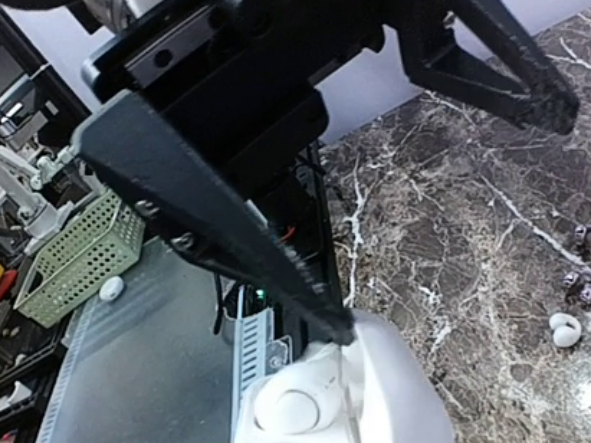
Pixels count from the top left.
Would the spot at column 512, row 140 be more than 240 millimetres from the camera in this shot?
yes
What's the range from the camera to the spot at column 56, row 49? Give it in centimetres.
69.3 centimetres
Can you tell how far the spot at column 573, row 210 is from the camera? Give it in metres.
0.388 metres
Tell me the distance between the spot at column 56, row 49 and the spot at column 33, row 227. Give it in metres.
0.731 metres
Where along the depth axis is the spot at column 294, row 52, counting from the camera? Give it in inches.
5.9 inches
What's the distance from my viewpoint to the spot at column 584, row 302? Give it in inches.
12.5 inches
